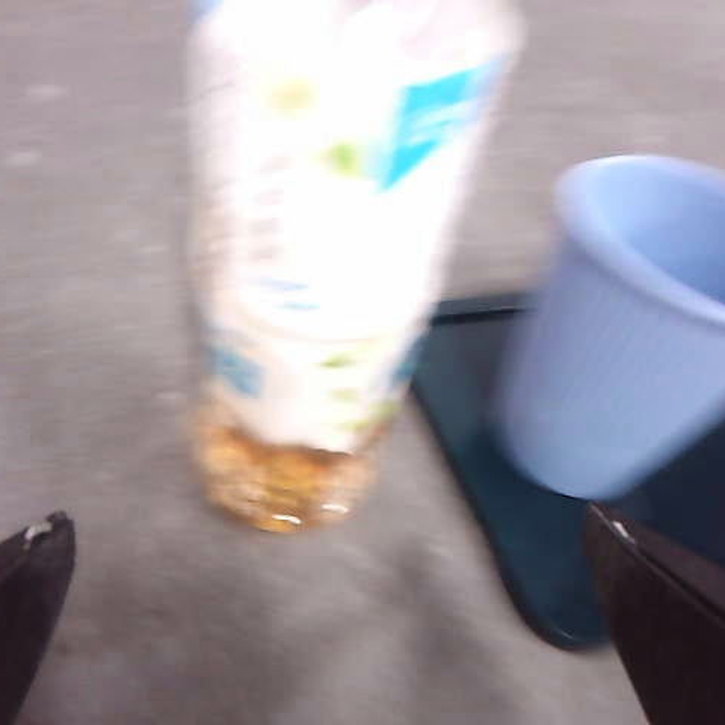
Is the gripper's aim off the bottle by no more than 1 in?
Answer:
No.
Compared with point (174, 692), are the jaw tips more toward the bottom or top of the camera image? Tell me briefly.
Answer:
The jaw tips are nearer the top of the camera image than point (174, 692).
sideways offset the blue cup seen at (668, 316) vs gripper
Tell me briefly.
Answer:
Should be 3.7 in to the right.
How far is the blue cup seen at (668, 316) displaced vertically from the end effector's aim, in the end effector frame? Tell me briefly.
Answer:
Should be 0.6 in up.
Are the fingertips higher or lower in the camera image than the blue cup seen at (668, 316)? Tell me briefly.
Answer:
The fingertips are lower in the camera image.
